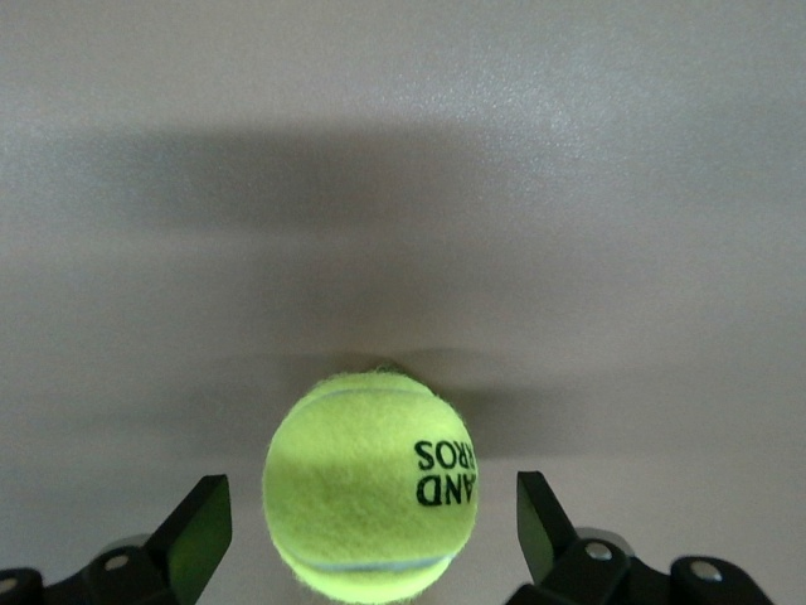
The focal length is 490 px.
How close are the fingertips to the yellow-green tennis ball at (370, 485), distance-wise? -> 0.038 meters
